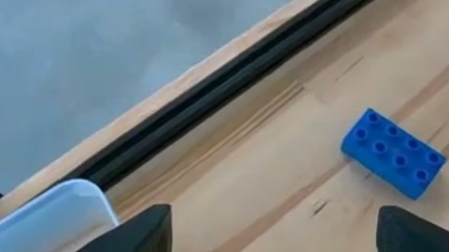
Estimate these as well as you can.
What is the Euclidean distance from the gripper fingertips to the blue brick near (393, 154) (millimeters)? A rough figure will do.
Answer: Approximately 223 millimeters
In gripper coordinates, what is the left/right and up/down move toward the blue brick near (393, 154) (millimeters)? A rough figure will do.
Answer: Right: 93 millimeters, down: 54 millimeters
